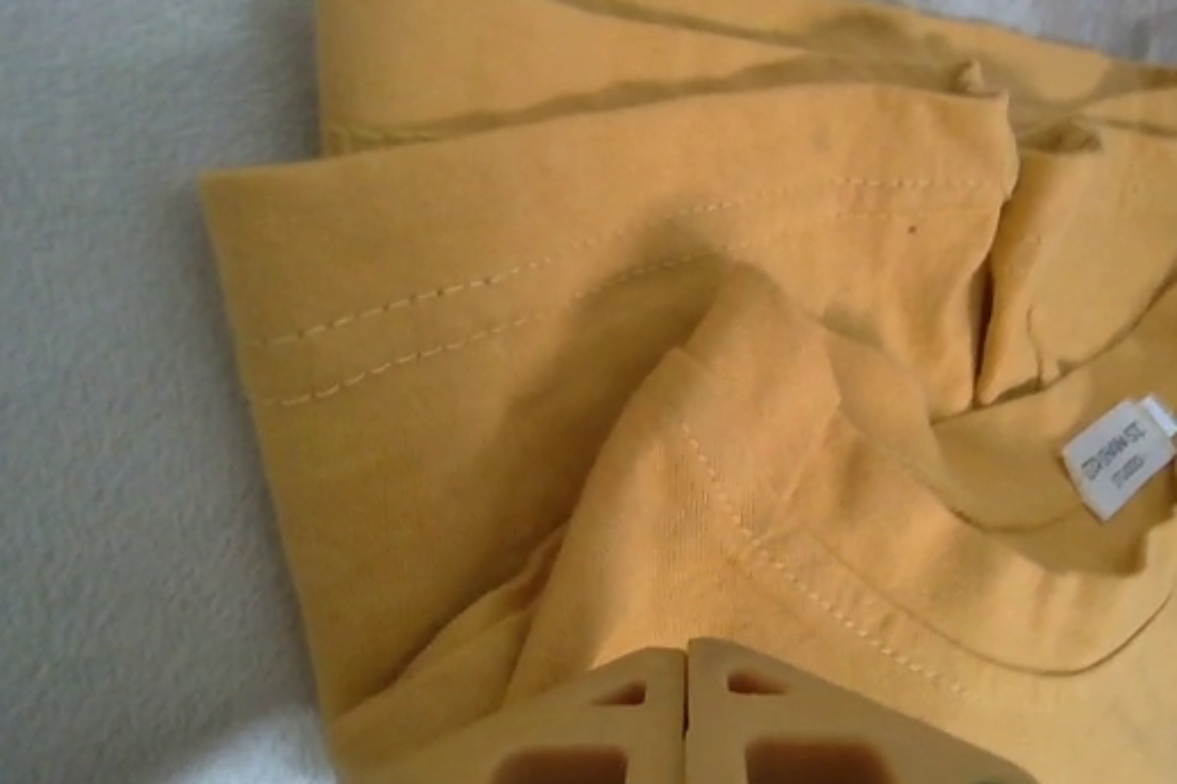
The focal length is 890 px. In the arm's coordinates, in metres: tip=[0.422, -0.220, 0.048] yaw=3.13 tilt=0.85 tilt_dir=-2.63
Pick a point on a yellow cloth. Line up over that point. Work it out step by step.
Yellow cloth: at (678, 312)
Going straight down, the gripper lands at: (524, 611)
Offset right in the image: about 0.019 m
Offset up in the image: about 0.039 m
Image right, in the arm's axes = (cos(yaw), sin(yaw)) = (cos(3.13), sin(3.13)) = (-1.000, 0.012)
Image up, in the arm's axes = (-sin(yaw), cos(yaw)) = (-0.012, -1.000)
Move = offset right * image right + offset up * image up = 0.019 * (-1.000, 0.012) + 0.039 * (-0.012, -1.000) = (-0.019, -0.039) m
New position = tip + move = (0.422, -0.220) + (-0.019, -0.039) = (0.403, -0.259) m
Length of the move = sqrt((-0.019)^2 + (-0.039)^2) = 0.043 m
Lined up to begin with (within 0.02 m)? 0.043 >= 0.02, so no
